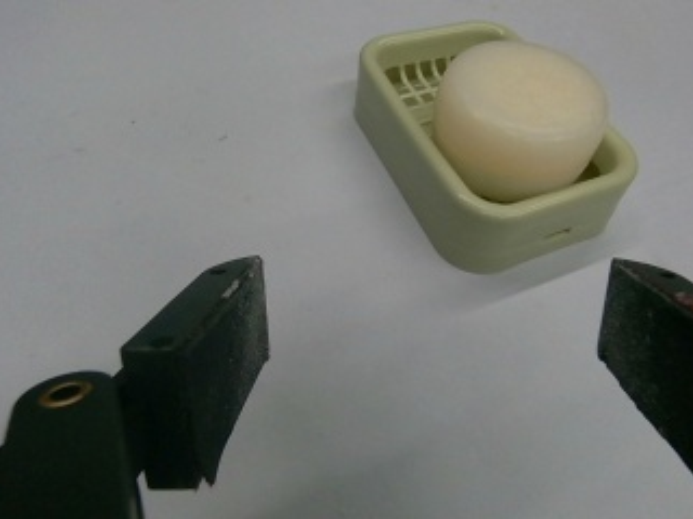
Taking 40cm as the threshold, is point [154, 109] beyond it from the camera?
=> no
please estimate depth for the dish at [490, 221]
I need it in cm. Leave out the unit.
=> 16.2
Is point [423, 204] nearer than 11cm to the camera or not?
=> no
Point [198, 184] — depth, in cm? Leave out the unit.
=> 20.9
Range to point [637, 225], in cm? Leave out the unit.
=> 20.0
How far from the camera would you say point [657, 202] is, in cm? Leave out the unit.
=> 20.9
